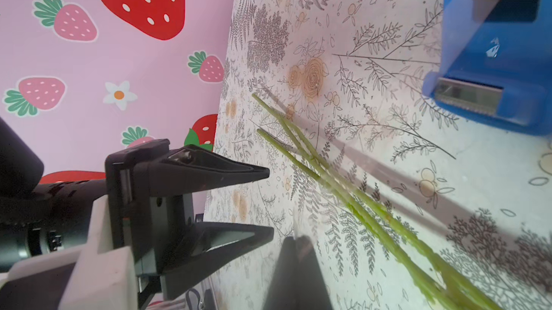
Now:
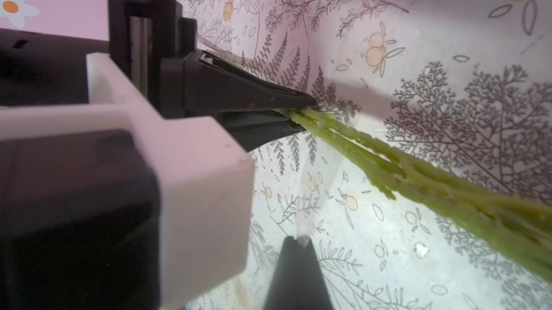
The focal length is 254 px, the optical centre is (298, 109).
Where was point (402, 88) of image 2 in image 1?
[455, 224]
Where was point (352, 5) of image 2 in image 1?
[404, 139]
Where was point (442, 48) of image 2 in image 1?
[490, 198]
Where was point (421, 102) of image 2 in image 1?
[475, 242]
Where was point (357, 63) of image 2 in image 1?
[411, 189]
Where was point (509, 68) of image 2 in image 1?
out of view
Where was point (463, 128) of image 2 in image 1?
[518, 278]
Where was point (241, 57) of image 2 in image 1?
[303, 153]
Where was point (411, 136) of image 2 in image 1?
[468, 273]
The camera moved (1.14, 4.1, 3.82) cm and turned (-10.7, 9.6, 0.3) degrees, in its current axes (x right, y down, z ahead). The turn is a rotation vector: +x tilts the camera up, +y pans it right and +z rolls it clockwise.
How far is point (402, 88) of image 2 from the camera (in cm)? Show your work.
Match in image 1: (455, 224)
Lens distortion: small, but non-square pixels can throw off triangulation
Depth ≈ 12.4 cm
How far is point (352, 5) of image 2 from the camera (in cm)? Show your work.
Match in image 1: (404, 139)
Lens distortion: small, but non-square pixels can throw off triangulation
Depth ≈ 14.5 cm
